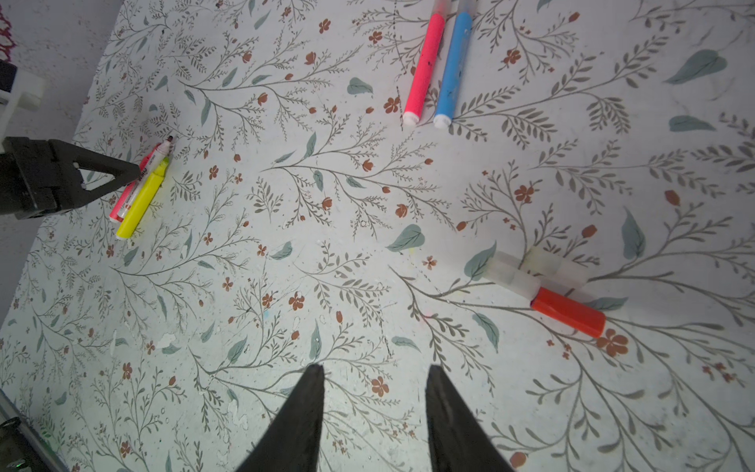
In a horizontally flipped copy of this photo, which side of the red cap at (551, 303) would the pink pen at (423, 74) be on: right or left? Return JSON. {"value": "right"}
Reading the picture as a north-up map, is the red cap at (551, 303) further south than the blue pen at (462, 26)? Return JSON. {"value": "yes"}
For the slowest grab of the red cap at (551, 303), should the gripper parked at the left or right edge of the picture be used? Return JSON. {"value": "left"}
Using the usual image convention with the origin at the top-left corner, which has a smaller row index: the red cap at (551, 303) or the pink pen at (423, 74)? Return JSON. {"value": "the pink pen"}
